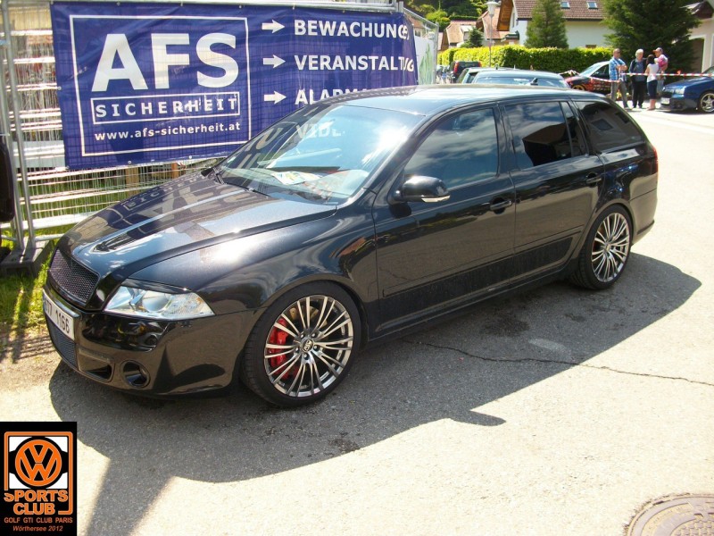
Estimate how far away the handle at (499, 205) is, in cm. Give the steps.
Endpoints: (491, 211), (510, 199)
Actual span ≈ 12.7 cm
Apparent span = √((510 - 491)² + (211 - 199)²) = 22 px
Focal length ≈ 700 px
Distance = focal length · actual span / apparent span = 700 · 12.7 / 22 = 404.1 cm
